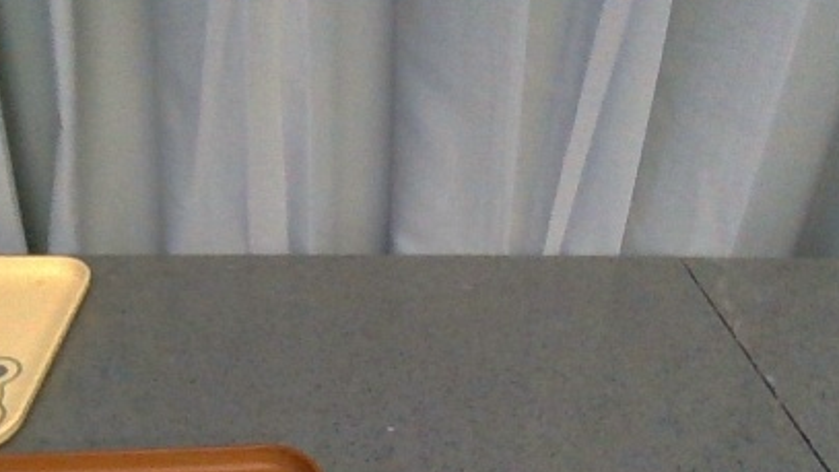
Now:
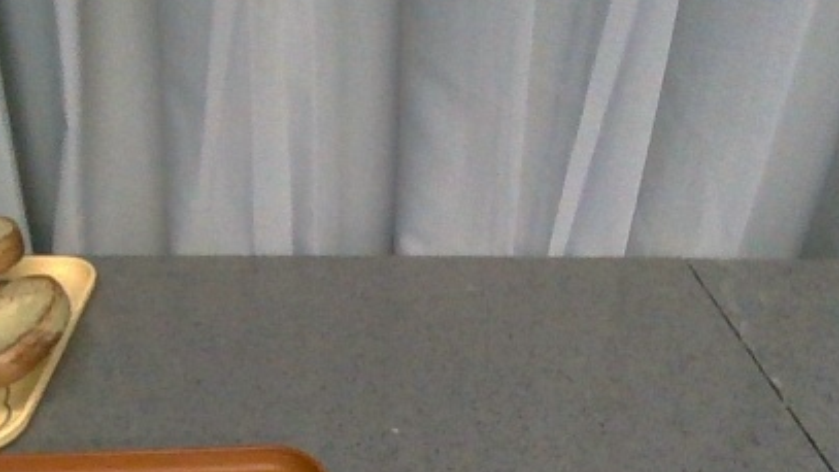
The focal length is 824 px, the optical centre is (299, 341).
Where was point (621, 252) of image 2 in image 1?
[616, 250]
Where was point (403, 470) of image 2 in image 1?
[398, 469]
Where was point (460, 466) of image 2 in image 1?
[455, 465]
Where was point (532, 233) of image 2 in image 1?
[528, 232]
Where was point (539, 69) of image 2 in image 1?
[533, 68]
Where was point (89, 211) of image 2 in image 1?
[85, 211]
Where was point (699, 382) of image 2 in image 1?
[694, 380]
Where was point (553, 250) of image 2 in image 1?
[548, 248]
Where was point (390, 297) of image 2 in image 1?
[386, 297]
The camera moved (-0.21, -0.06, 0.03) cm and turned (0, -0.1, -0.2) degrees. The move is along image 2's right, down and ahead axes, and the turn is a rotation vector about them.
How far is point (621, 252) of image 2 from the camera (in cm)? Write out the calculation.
Same point in image 1: (616, 250)
Lens distortion: small
Corrected for the turn = (616, 250) rotated by (0, 0.1, 0.2) degrees = (618, 251)
Parallax in x = 618 - 621 = -3 px, too small to triangulate
Estimated depth ≈ 65.5 cm
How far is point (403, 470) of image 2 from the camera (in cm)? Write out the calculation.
Same point in image 1: (398, 469)
Lens distortion: small
Corrected for the turn = (398, 469) rotated by (0, 0.1, 0.2) degrees = (399, 469)
Parallax in x = 399 - 403 = -4 px, too small to triangulate
Estimated depth ≈ 46.0 cm
